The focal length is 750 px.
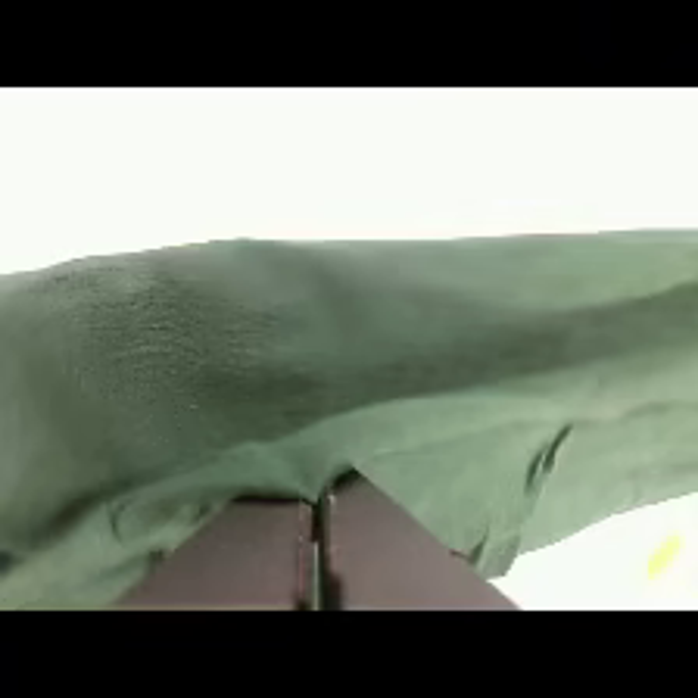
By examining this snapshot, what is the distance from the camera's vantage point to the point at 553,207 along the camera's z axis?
293 mm

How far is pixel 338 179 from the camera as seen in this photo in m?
0.236

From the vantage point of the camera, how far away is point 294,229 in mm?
234

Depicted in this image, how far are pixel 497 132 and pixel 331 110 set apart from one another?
0.070 metres

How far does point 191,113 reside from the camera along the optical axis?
0.203 meters

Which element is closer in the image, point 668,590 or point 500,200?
point 500,200

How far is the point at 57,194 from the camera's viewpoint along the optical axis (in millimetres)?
192

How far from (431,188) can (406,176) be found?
12mm

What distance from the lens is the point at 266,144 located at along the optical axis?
0.218m

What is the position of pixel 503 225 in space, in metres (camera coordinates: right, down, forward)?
(0.067, -0.051, 0.283)

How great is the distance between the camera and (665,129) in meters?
0.311

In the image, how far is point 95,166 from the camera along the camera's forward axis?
0.195 meters

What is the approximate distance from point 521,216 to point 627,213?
0.064 metres

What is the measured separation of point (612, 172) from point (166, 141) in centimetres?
19.0

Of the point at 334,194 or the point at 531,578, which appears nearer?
the point at 334,194

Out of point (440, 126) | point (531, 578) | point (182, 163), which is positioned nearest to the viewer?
point (182, 163)

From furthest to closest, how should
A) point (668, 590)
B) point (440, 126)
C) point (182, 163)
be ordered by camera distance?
point (668, 590) → point (440, 126) → point (182, 163)

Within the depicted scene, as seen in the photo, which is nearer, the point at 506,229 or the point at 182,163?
the point at 182,163

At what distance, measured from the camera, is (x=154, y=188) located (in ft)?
0.673

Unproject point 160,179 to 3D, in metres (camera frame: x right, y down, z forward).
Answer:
(-0.045, -0.050, 0.205)

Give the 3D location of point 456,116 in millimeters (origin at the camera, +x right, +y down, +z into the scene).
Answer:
(44, -82, 251)

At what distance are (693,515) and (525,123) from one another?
0.327 meters

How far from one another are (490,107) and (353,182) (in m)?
0.060
